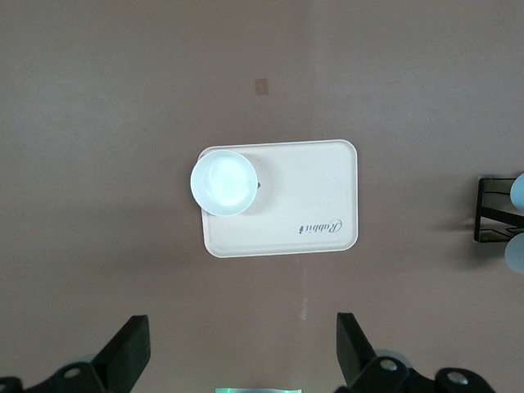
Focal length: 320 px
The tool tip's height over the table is 18.3 inches.
